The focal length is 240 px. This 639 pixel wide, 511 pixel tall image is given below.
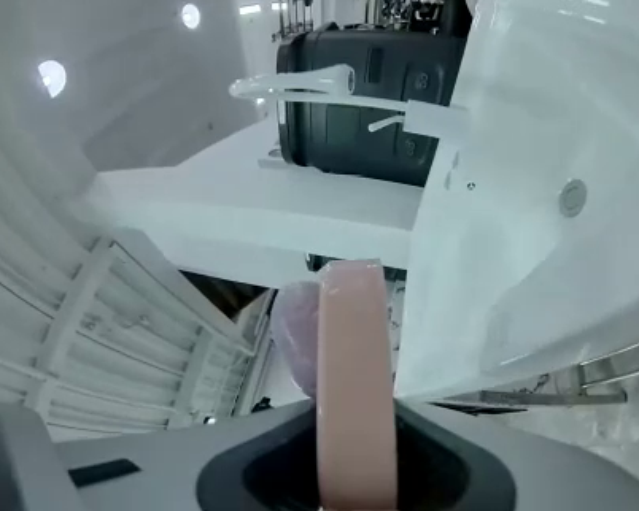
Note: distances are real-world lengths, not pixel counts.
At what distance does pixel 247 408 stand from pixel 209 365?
1180mm

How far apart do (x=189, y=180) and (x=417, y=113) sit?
3.275 ft

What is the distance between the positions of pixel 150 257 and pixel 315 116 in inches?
73.89

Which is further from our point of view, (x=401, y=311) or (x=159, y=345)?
(x=159, y=345)

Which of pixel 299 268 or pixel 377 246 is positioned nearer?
pixel 377 246

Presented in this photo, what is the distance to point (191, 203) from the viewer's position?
3.023ft

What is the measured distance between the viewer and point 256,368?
3.916 metres

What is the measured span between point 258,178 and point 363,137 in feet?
1.432

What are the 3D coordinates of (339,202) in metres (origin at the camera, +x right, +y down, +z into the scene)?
(0.066, -0.185, 0.825)

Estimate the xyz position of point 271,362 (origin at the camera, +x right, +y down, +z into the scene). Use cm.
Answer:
(-92.8, 191.4, 411.2)

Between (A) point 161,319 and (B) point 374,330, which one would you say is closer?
(B) point 374,330

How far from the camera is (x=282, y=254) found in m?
1.848

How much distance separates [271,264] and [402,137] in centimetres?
137.8

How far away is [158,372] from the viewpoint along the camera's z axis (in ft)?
7.700

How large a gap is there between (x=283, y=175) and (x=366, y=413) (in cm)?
97.5

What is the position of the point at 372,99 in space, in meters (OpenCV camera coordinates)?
(0.081, -0.270, 0.370)

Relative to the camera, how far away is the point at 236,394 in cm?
377.1

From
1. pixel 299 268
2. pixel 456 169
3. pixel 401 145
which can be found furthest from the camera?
pixel 299 268

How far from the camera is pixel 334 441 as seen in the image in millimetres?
66

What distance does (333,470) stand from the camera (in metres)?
0.061

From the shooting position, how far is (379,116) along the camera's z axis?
77.5 cm

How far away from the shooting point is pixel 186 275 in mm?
2514

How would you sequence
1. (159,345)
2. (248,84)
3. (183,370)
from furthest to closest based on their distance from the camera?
(183,370), (159,345), (248,84)
